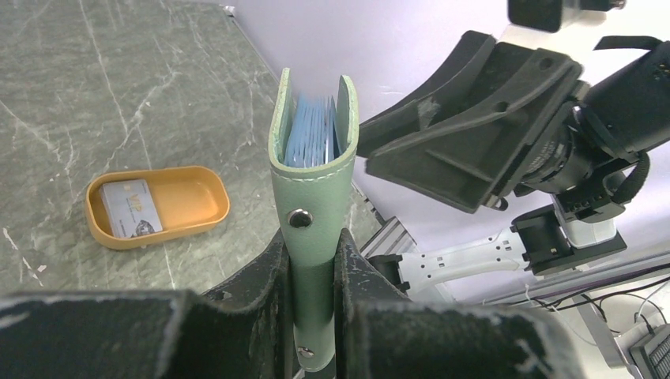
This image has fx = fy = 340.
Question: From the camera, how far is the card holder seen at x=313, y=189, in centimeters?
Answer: around 8.9cm

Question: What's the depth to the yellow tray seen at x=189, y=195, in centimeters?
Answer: around 56.0cm

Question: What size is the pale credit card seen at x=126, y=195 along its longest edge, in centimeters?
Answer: around 8.4cm

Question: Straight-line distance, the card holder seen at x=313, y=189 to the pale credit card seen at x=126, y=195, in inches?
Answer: around 19.0in

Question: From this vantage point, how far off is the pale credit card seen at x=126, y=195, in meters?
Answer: around 0.476m

